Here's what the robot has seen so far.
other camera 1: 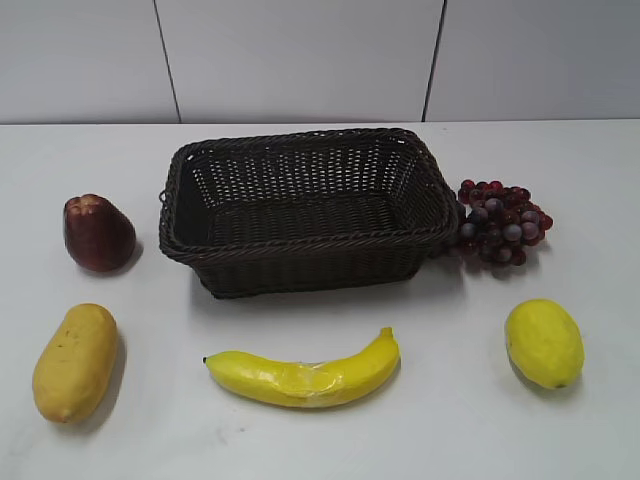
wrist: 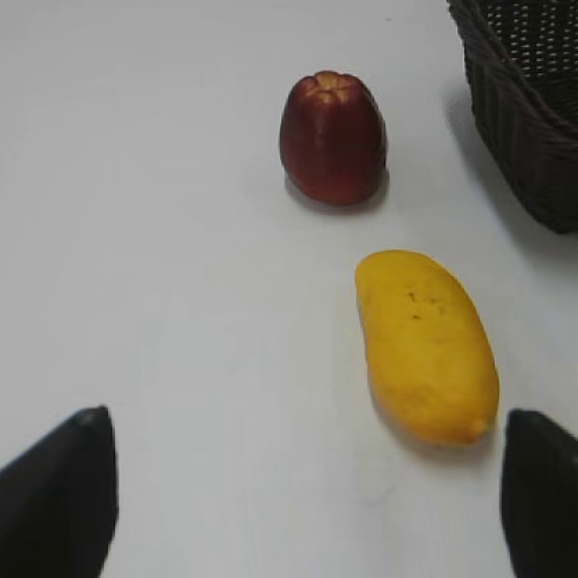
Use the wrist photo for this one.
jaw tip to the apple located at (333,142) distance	34.8 cm.
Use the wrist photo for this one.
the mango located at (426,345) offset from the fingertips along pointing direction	20.3 cm.
